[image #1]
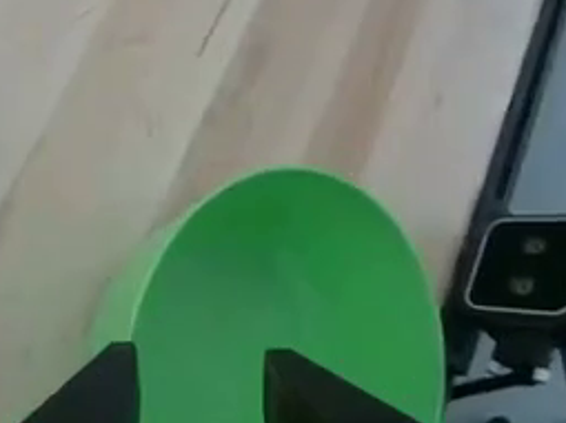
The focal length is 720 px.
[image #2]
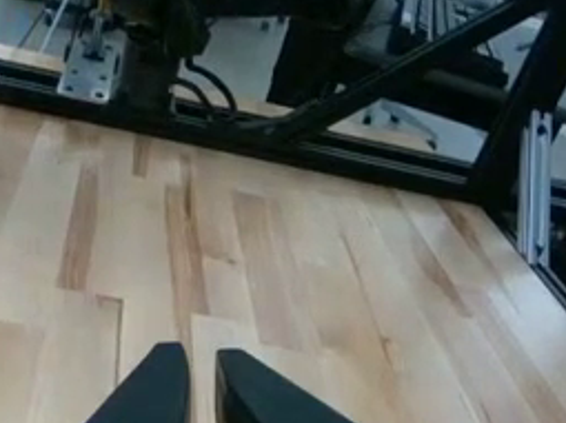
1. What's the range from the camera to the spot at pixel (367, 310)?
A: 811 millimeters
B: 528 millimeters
B
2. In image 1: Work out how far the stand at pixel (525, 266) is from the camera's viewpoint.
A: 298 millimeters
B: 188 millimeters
A
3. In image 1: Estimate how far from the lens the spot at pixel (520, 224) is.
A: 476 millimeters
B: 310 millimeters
B
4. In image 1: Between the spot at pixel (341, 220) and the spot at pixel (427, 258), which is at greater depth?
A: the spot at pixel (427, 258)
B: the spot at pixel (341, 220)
A
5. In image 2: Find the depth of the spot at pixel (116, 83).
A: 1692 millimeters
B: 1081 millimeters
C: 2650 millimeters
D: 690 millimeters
D
